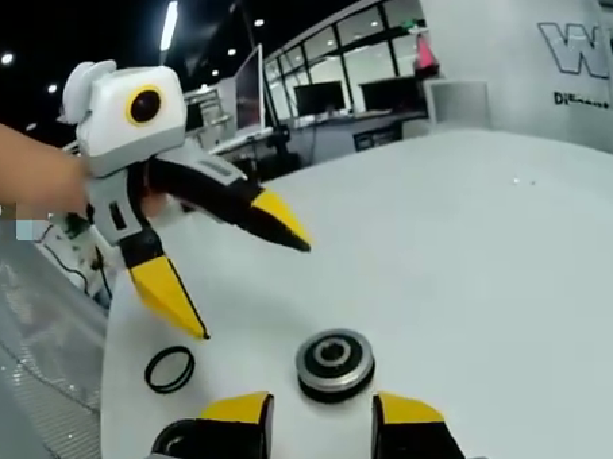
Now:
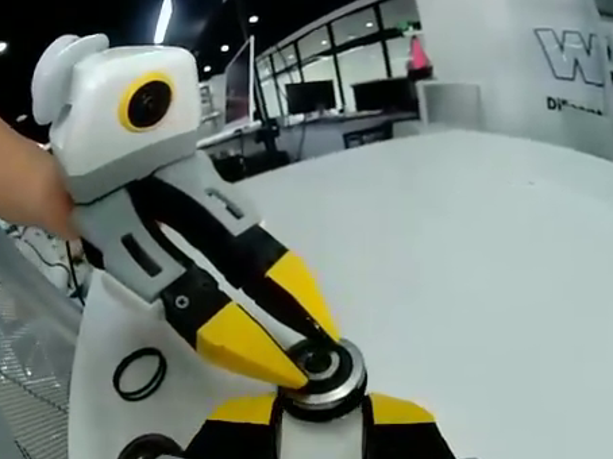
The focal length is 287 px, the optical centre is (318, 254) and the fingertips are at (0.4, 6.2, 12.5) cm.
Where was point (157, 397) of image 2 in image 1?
[187, 389]
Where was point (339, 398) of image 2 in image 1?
[350, 382]
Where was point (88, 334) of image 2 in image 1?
[116, 331]
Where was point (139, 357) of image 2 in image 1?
[169, 353]
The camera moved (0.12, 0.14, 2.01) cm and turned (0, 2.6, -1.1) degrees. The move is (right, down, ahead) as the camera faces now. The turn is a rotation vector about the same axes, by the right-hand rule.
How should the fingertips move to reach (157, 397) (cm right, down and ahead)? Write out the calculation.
In image 1: (187, 389)
Lens distortion: too large to triangulate
Depth by eye ≈ 13.5 cm
Right of the camera ≈ -9.6 cm
Down from the camera ≈ 8.5 cm
Offset = (right, down, depth) - fingertips = (-9.6, 8.5, 13.5) - (0.4, 6.2, 12.5) = (-10.0, 2.3, 1.0) cm
Is that point where the fingertips would close? no
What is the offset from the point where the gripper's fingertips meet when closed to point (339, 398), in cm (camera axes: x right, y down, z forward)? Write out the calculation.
In image 1: (350, 382)
Lens distortion: too large to triangulate
Depth by eye ≈ 10.9 cm
Right of the camera ≈ 0.9 cm
Down from the camera ≈ 6.1 cm
Offset = (right, down, depth) - fingertips = (0.9, 6.1, 10.9) - (0.4, 6.2, 12.5) = (0.5, -0.1, -1.6) cm
Is that point where the fingertips would close? yes
